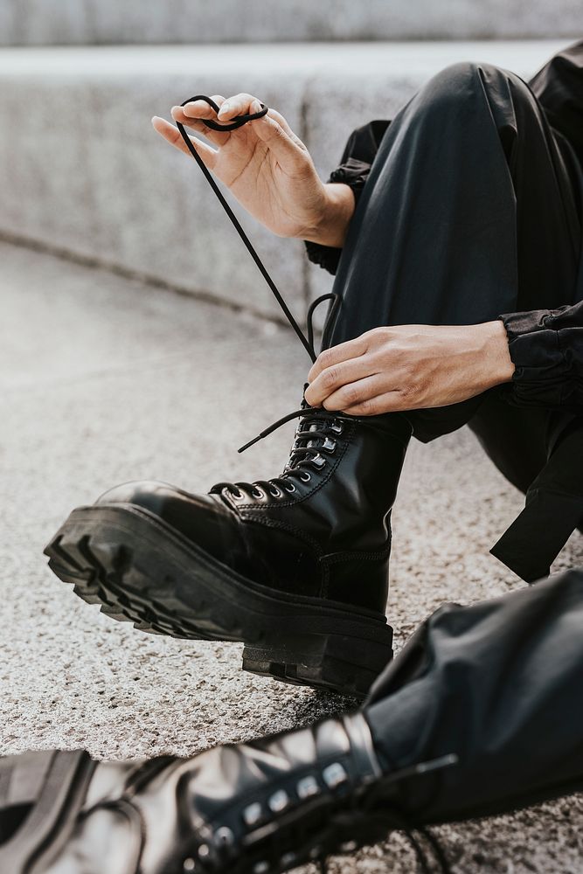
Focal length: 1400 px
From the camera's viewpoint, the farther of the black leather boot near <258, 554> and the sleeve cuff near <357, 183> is the sleeve cuff.
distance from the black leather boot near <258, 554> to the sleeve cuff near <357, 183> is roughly 457 millimeters
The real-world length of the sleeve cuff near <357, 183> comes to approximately 110 millimeters.
